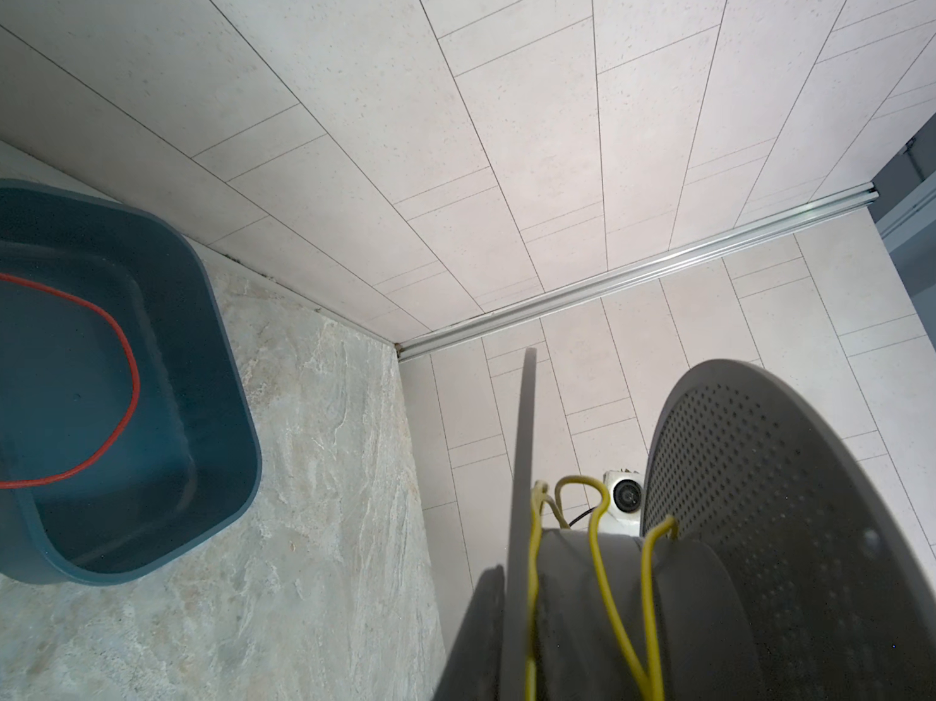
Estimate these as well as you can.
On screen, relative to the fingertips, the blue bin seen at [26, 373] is higher.
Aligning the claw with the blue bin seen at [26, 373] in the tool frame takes 32.8 centimetres left and 5.6 centimetres down.
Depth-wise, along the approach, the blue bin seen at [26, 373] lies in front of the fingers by 19.5 centimetres.
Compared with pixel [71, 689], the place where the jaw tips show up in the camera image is higher.
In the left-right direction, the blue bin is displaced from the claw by 32.8 centimetres left.
